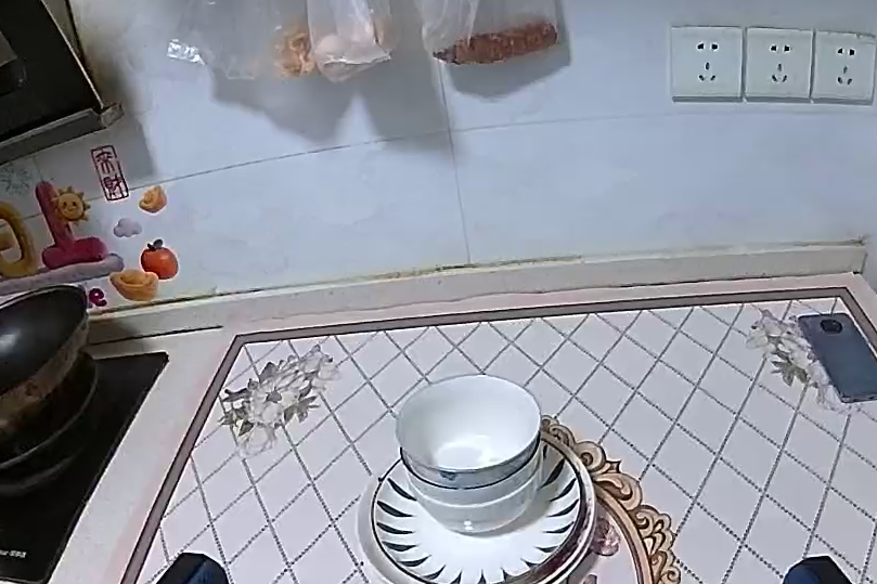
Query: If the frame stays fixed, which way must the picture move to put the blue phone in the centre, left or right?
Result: left
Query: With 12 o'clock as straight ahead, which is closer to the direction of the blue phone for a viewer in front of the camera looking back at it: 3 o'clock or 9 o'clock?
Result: 9 o'clock
